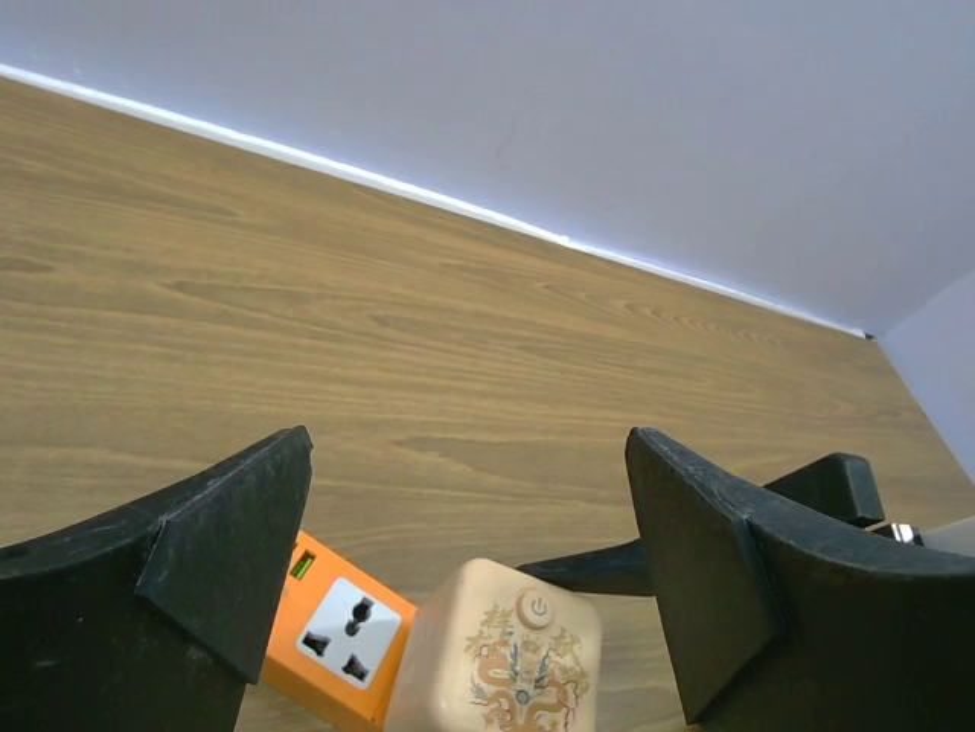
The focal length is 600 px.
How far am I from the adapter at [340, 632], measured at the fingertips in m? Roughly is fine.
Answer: 0.14
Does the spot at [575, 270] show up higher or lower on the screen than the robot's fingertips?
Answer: higher
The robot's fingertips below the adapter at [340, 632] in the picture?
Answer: no
